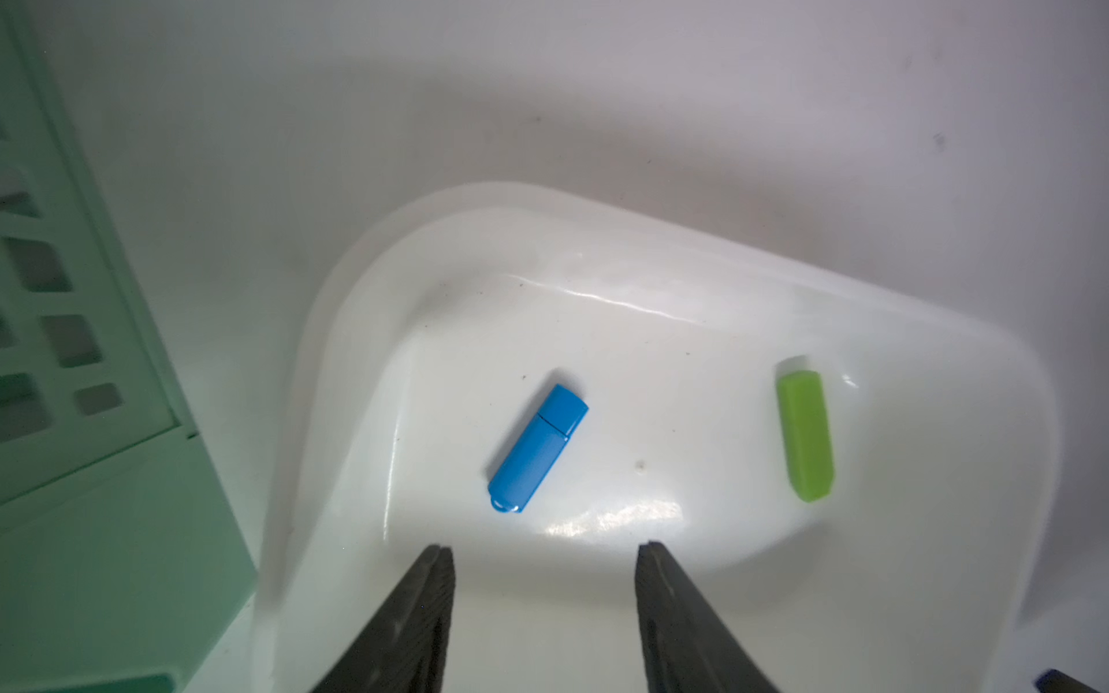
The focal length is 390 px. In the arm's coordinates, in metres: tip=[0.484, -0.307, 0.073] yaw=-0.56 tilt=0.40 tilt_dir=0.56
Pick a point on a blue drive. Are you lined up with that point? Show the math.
Blue drive: pixel (540, 443)
Going straight down, the gripper lands at: (523, 457)
Offset right in the image ≈ 0.008 m
Offset up in the image ≈ 0.005 m
Image right, in the arm's axes = (cos(yaw), sin(yaw)) = (cos(-0.56), sin(-0.56)) = (0.847, -0.531)
Image up, in the arm's axes = (-sin(yaw), cos(yaw)) = (0.531, 0.847)
Move = offset right × image right + offset up × image up = 0.008 × (0.847, -0.531) + 0.005 × (0.531, 0.847) = (0.009, 0.000) m
Target = tip + move = (0.484, -0.307) + (0.009, 0.000) = (0.493, -0.307) m
Distance to move = √(0.009² + 0.000²) = 0.009 m
Lined up (within 0.02 m)? 0.009 < 0.02, so yes
